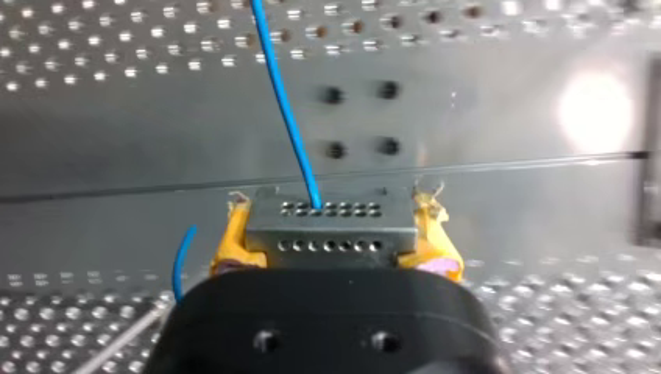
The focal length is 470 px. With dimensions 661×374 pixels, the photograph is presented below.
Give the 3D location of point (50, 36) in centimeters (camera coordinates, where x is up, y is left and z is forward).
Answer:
(9.3, 16.5, 27.8)

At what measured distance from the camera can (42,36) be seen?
0.279 meters

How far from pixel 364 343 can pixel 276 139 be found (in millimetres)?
209

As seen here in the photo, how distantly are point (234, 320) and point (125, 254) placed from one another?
25.4 cm

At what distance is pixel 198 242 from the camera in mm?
292

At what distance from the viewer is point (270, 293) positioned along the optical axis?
81mm

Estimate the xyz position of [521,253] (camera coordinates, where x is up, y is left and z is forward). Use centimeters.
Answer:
(-3.4, -10.8, 26.3)

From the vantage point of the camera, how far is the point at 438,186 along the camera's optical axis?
0.262m

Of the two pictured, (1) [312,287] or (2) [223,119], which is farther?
(2) [223,119]

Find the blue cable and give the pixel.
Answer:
[284,100]

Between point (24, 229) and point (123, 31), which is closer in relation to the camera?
point (123, 31)

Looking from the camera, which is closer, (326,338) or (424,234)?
(326,338)

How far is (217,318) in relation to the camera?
0.077m

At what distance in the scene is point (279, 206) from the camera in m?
0.127

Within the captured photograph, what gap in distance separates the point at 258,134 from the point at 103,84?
0.322 feet

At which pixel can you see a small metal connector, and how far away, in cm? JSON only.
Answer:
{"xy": [329, 226], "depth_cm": 11.8}

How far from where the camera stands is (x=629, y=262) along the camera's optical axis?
0.255 m

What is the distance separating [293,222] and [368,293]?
0.044 metres

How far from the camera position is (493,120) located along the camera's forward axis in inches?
9.83
